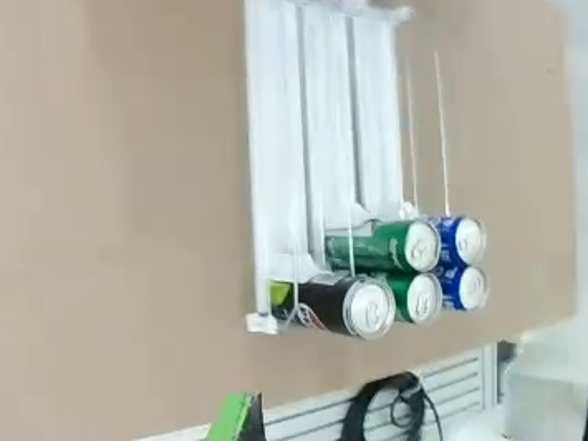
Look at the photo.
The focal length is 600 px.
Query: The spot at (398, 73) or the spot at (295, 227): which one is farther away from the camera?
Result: The spot at (398, 73)
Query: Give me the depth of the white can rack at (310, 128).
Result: 0.666 m
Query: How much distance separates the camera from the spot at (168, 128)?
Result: 0.574 m
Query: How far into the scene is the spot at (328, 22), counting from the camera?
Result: 0.686 m
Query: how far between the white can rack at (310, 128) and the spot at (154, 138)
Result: 0.184 m
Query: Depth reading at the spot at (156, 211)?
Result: 0.567 m
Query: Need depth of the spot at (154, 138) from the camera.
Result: 0.566 m
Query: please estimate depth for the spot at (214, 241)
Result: 0.603 m
